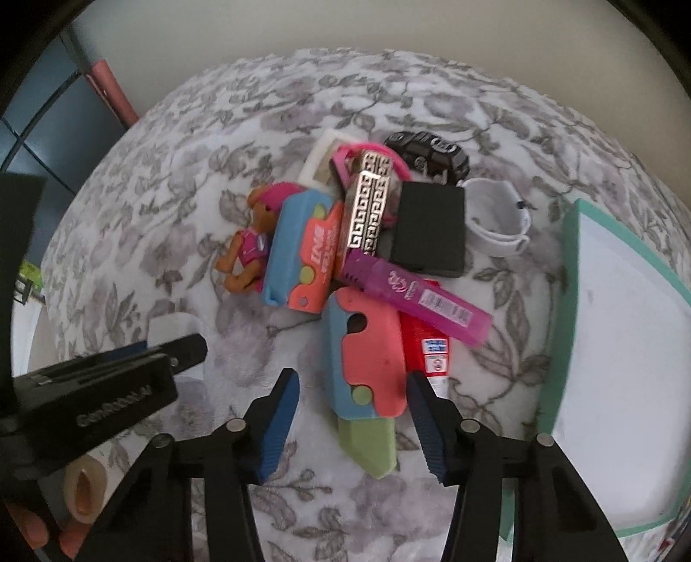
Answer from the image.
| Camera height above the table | 150 millimetres |
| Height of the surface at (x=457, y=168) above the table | 17 millimetres |
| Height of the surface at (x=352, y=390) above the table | 17 millimetres |
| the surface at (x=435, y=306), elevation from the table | 31 millimetres |
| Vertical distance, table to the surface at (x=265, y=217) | 29 millimetres |
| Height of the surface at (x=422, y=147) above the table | 23 millimetres |
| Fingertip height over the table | 17 millimetres |
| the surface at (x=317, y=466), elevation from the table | 0 millimetres |
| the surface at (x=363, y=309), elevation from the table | 20 millimetres |
